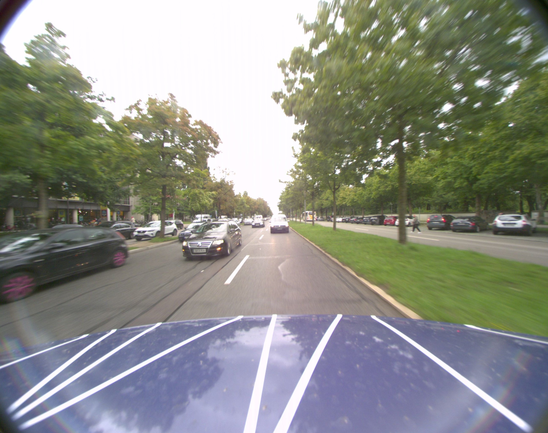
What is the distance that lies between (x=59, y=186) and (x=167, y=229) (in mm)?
12439

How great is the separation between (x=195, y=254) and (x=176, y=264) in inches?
41.8

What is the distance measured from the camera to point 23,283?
4.10 meters

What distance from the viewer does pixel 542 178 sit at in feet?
47.9

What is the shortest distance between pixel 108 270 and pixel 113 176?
9.74 meters

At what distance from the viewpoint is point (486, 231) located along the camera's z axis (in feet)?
58.5

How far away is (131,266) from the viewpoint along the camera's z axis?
7.27 m

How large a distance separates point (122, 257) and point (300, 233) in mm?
12168

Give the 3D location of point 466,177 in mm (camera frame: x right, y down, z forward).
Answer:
(18945, -4117, 19093)

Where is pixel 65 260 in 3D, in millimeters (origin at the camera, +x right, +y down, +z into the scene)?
(-5337, 1059, 4894)

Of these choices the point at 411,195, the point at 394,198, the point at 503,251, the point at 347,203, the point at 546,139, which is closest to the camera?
the point at 503,251

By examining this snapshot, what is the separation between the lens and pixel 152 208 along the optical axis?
36916 millimetres

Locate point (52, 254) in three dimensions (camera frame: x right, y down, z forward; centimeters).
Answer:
(-533, 86, 461)

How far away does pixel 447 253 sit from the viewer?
6.41 metres

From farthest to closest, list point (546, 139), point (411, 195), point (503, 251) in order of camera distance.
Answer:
point (411, 195) > point (546, 139) > point (503, 251)

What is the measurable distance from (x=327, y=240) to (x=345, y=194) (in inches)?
1854

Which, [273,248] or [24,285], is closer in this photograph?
[24,285]

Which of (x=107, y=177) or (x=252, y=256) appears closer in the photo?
(x=252, y=256)

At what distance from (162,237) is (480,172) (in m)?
27.1

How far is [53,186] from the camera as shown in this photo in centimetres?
1819

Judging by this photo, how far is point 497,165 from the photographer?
47.4 feet

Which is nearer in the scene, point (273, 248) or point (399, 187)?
point (399, 187)

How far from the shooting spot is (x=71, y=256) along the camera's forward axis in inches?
199
